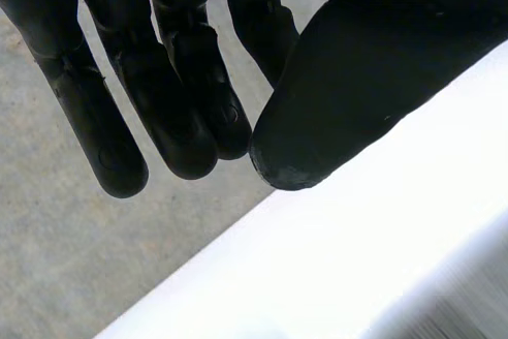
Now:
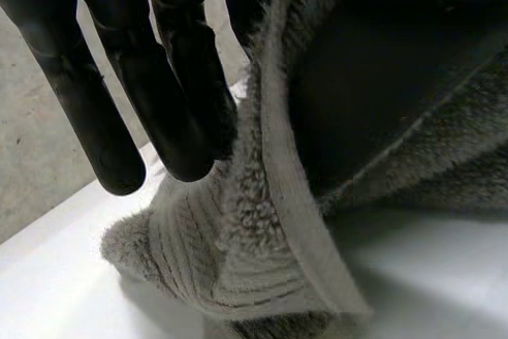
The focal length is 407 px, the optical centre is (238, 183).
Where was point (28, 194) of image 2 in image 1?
[181, 241]
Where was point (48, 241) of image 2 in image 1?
[215, 289]
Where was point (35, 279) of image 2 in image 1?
[227, 330]
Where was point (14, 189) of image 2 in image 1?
[171, 237]
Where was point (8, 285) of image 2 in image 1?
[199, 331]
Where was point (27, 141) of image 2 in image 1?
[180, 197]
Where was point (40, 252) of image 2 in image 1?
[215, 301]
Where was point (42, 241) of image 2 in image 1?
[209, 288]
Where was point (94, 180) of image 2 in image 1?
[231, 226]
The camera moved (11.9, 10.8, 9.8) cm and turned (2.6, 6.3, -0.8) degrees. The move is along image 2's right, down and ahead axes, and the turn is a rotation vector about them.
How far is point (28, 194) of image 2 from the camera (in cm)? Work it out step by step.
Match in image 1: (181, 241)
Lens distortion: small
With the camera's turn undone = (181, 241) rotated by (-2.6, -6.3, 0.8) degrees = (133, 260)
Shift in x = 133 − 28 = 105 px
Pixels from centre = 133 − 238 = -105 px
Depth = (focal length × move right − pixels from centre × move ahead) / shift = (407 × 11.9 − (-105) × 9.8) / 105 = (4843.3 − (-1029)) / 105 = 5872.3 / 105 = 55.9 cm
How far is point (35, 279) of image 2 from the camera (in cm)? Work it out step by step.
Match in image 1: (227, 330)
Lens distortion: small
With the camera's turn undone = (227, 330) rotated by (-2.6, -6.3, 0.8) degrees = (179, 352)
Shift in x = 179 − 35 = 144 px
Pixels from centre = 179 − 238 = -59 px
Depth = (focal length × move right − pixels from centre × move ahead) / shift = (407 × 11.9 − (-59) × 9.8) / 144 = (4843.3 − (-578.2)) / 144 = 5421.5 / 144 = 37.6 cm
